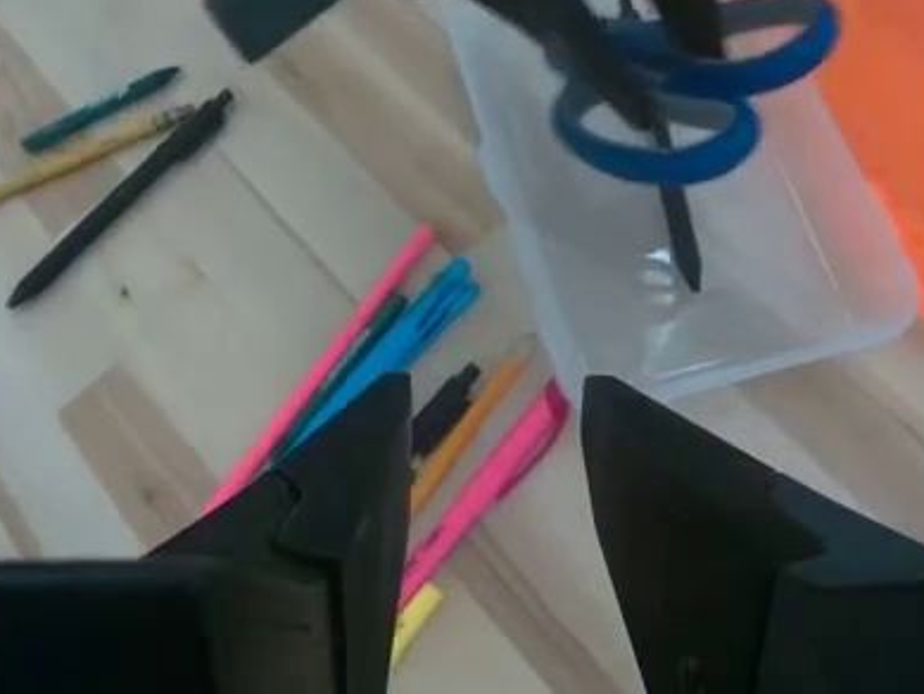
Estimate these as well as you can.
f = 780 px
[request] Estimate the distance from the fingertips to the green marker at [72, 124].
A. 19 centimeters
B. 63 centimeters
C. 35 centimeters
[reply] C.
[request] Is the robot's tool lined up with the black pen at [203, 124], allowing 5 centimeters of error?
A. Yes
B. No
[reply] B.
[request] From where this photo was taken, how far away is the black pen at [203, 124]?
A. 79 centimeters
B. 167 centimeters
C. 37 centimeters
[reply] C.
